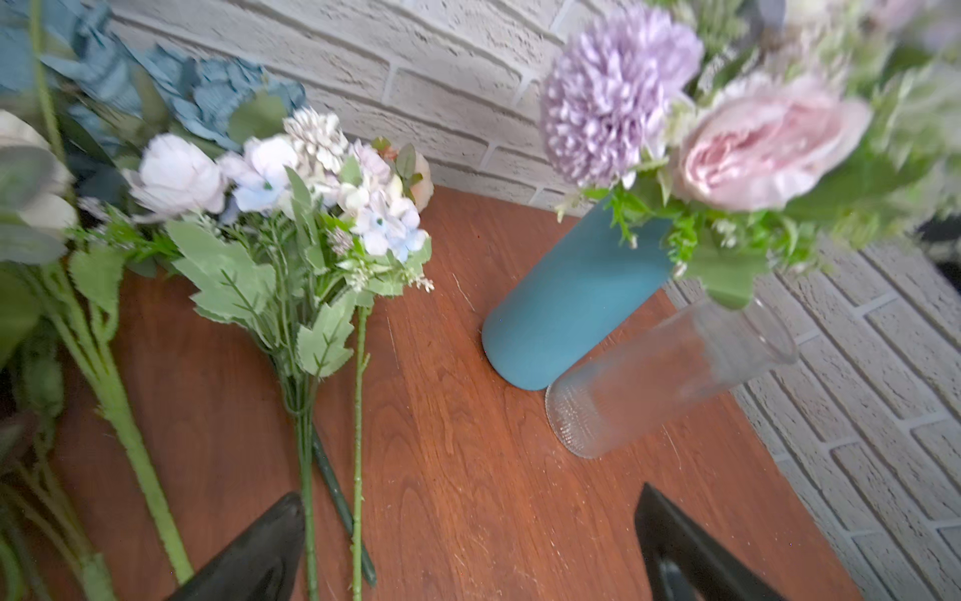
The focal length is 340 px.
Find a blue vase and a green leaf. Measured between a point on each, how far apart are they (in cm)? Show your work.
Blue vase: pixel (595, 278), depth ≈ 26.5 cm
Green leaf: pixel (258, 117), depth ≈ 24.2 cm
Offset across the image ≈ 27.2 cm
Depth offset = 26.5 − 24.2 = 2.3 cm
Distance = √(offset across the image² + depth offset²) = √(27.2² + 2.3²) = 27.3 cm
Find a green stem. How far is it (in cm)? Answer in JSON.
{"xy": [362, 357], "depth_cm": 27.7}
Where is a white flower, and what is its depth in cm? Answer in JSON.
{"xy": [178, 182], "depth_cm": 18.2}
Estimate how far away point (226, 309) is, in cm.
21.0
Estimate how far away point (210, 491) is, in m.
0.204
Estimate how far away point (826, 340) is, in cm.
53.1
